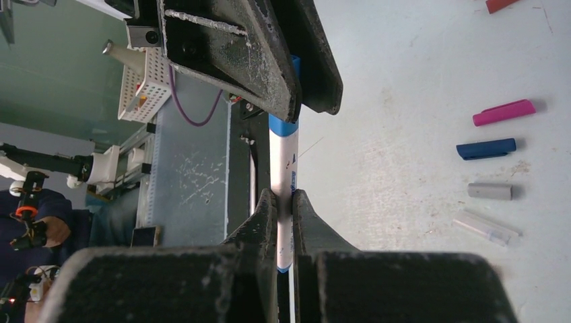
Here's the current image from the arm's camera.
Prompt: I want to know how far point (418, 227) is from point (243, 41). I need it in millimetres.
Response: approx 246 mm

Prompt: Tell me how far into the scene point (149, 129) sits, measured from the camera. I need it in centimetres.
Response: Depth: 83.9 cm.

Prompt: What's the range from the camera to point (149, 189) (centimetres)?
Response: About 78.5 cm.

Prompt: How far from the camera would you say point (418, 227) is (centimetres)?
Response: Roughly 27.7 cm.

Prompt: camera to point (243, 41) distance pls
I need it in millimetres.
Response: Around 108 mm.

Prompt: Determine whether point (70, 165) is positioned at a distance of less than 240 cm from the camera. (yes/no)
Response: Yes.

